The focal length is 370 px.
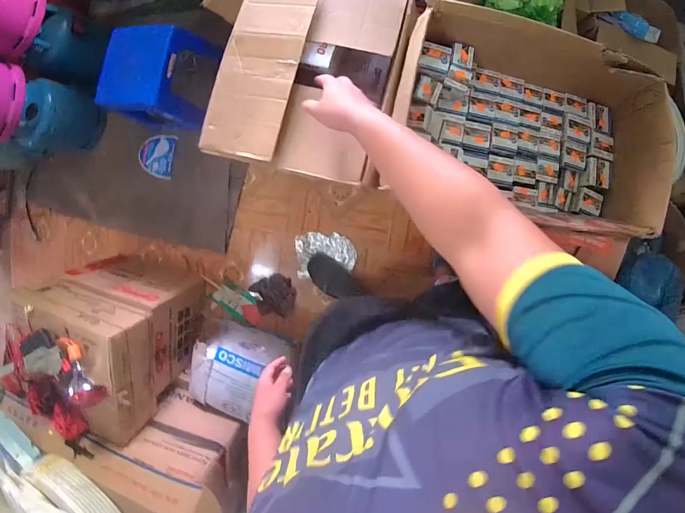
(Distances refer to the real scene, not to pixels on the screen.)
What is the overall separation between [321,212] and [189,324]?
0.70m

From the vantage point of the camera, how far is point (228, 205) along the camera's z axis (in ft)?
4.77

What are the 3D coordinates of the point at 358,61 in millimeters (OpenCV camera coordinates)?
(36, -458, 787)

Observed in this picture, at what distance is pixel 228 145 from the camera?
65.2 cm

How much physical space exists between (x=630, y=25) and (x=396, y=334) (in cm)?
158.9

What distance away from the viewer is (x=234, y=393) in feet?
3.94

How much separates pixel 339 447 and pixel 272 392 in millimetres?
408

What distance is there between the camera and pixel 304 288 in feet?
4.87

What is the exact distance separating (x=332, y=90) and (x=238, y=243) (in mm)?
1068

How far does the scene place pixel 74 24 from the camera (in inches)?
38.66

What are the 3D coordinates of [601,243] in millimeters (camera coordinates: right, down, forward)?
(729, -26, 865)

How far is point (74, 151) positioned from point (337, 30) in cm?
151.3

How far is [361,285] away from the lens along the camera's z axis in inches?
57.69

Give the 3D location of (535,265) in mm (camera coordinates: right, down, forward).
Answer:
(152, 9, 266)

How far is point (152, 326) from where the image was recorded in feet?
3.58

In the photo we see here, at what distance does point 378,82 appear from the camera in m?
0.80

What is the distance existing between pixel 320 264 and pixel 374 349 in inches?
41.69

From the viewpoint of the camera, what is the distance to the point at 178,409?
4.018 feet
